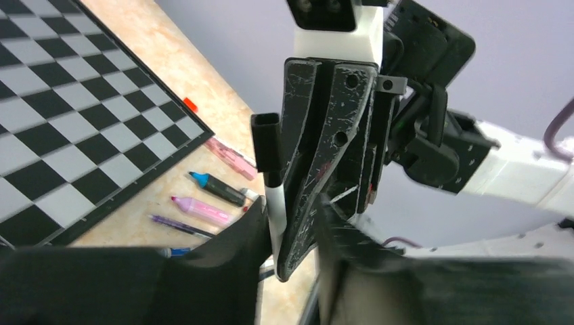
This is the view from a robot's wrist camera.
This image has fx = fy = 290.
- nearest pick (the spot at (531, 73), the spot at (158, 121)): The spot at (158, 121)
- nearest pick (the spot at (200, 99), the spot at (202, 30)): The spot at (200, 99)
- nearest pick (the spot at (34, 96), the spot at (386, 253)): The spot at (386, 253)
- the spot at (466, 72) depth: 54.0 centimetres
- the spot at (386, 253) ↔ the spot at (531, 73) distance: 61.2 centimetres
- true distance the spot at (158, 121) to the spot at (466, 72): 54.4 centimetres
